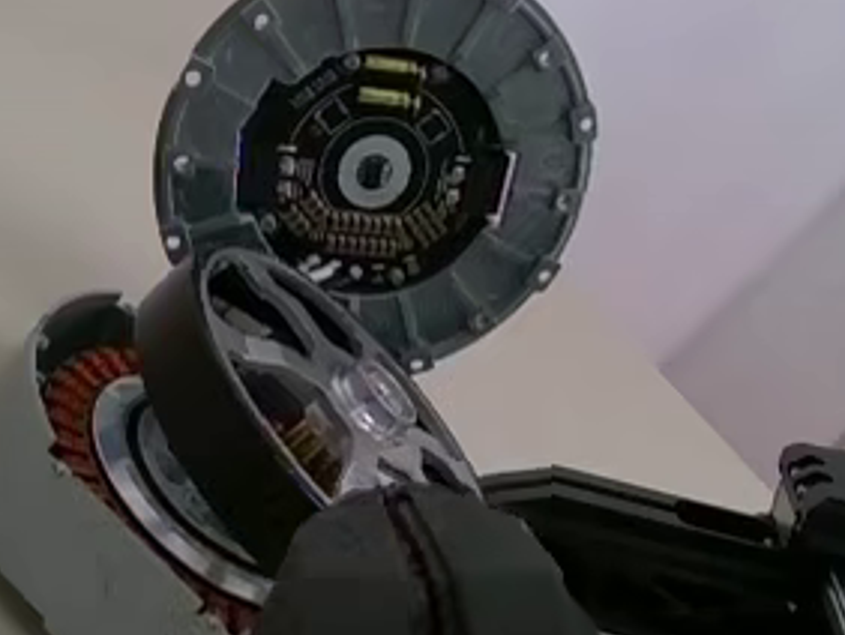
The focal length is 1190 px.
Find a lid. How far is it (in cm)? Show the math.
Pixel: (379, 121)
Opposite edges: (194, 52), (573, 224)
Span in pixels = √((573 − 194)² + (224 − 52)²) = 416 px
Real span ≈ 8.7 cm
Depth = focal length × real span / span in pixels = 1190 × 8.7 / 416 = 24.9 cm
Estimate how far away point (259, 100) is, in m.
0.230
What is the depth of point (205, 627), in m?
0.188
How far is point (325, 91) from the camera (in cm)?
23.3
